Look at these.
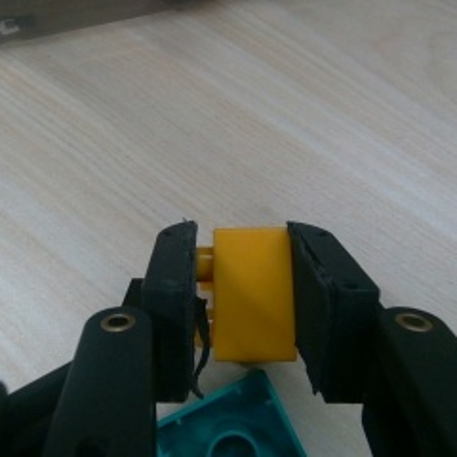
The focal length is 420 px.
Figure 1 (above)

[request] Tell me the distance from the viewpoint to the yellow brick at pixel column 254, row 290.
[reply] 9.2 cm.
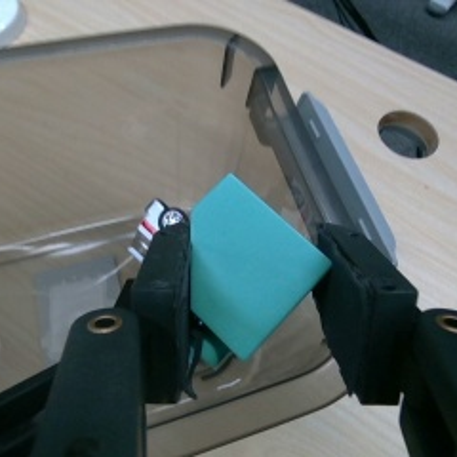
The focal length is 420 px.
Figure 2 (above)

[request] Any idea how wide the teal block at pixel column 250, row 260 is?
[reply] 2.9 cm.
